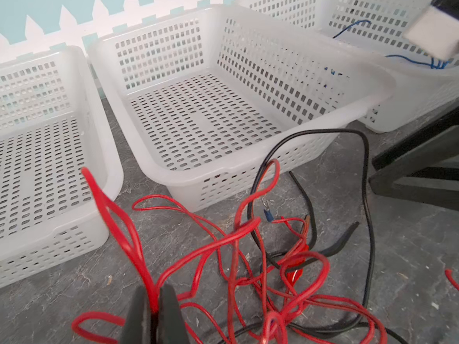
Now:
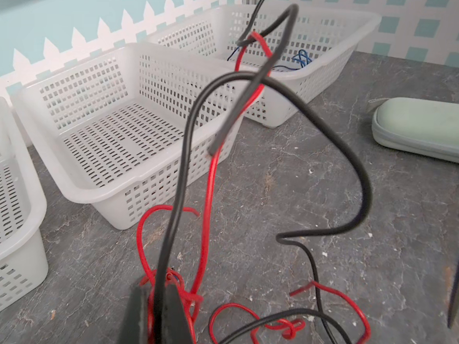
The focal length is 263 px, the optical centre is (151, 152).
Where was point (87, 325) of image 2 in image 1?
hidden
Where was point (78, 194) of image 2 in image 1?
[158, 174]
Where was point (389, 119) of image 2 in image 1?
out of view
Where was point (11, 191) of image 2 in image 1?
[76, 144]
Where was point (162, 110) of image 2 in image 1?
[240, 87]
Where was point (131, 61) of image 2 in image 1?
[215, 25]
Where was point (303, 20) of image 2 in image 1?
hidden
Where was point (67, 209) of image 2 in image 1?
[130, 175]
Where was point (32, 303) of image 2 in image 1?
[90, 263]
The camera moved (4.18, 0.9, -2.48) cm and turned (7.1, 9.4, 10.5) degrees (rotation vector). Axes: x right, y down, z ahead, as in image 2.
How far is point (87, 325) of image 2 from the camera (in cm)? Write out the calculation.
In image 1: hidden, so can't triangulate
Estimated depth: about 25.3 cm
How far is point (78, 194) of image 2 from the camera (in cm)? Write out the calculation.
In image 1: (158, 174)
Lens distortion: small
Without the rotation = (158, 174) rotated by (-7.1, -9.4, -10.5) degrees = (122, 210)
Parallax in x = 122 - 78 = 44 px
Pixels from centre = 122 - 151 = -29 px
Depth = (focal length * move right - pixels from centre * move ahead) / parallax = (263 * 4.18 - (-29) * (-2.48)) / 44 = (1099.34 - 71.92) / 44 = 1027.42 / 44 = 23.4 cm
